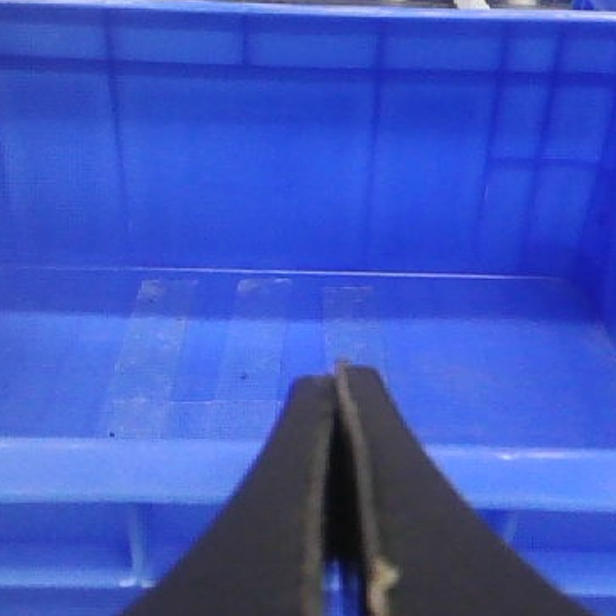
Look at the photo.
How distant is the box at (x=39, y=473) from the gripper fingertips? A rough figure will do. 6 cm
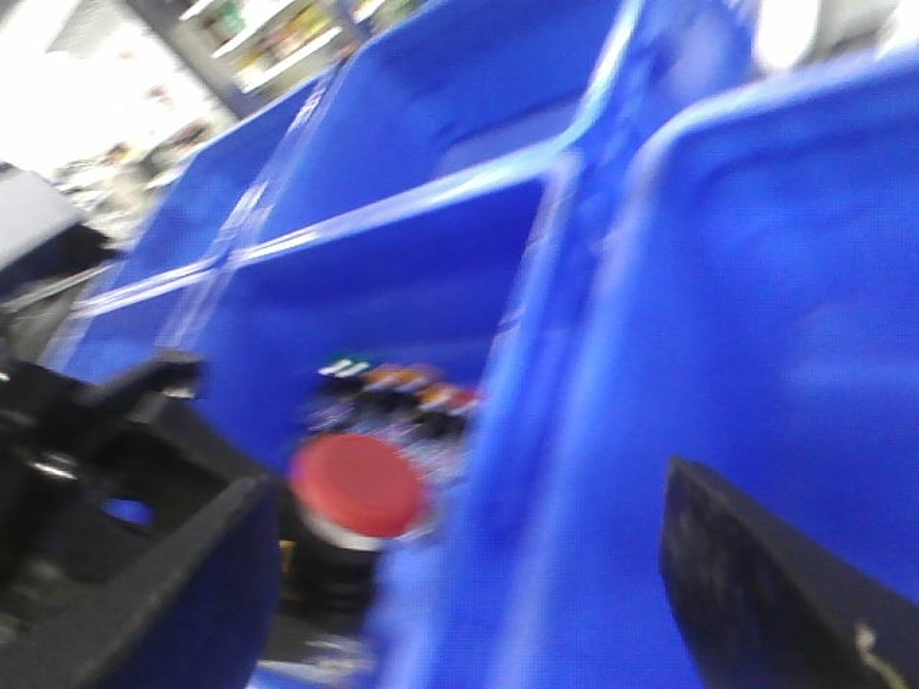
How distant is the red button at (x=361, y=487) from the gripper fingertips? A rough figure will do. 7 cm
